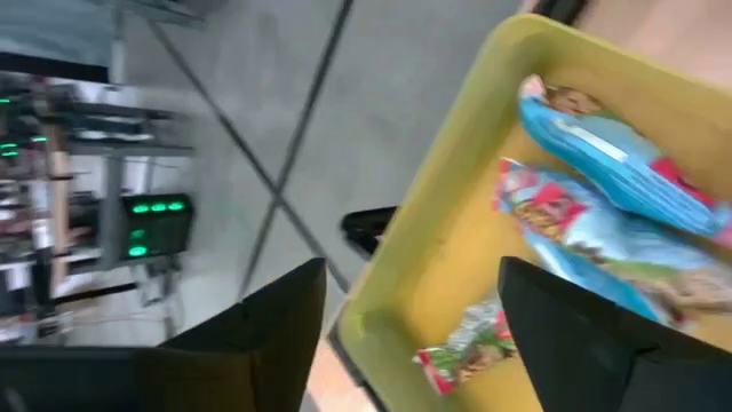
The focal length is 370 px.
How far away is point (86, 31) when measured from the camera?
370.1 centimetres

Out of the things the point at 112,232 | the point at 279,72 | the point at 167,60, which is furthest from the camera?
the point at 167,60

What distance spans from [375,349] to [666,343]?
262 mm

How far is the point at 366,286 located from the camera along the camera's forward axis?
0.945 ft

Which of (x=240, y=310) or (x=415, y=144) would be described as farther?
(x=415, y=144)

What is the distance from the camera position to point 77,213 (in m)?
2.638

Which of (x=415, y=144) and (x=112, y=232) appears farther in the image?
(x=112, y=232)

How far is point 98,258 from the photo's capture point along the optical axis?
2869 mm

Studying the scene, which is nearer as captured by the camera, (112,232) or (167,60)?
(112,232)

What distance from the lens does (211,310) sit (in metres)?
2.816

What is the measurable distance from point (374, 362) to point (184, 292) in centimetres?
333.9

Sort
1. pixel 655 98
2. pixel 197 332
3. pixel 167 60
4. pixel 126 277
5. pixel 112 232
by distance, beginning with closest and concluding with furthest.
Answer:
pixel 197 332
pixel 655 98
pixel 112 232
pixel 167 60
pixel 126 277

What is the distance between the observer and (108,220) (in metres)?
2.590

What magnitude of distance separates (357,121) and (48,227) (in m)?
2.458

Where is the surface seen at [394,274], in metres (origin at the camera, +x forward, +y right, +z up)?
(0.296, 0.020, -0.051)

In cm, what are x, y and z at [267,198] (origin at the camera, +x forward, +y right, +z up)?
(212.0, -58.6, 6.4)

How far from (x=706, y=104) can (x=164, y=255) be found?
3.348 meters

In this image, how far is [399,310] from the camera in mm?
328

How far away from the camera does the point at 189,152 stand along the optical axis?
9.302 ft

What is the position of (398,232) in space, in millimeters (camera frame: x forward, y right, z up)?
(261, 20, -16)

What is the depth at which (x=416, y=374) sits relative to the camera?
28.8 cm

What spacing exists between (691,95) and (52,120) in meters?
3.202

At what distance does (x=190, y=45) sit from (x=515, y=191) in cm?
304.9
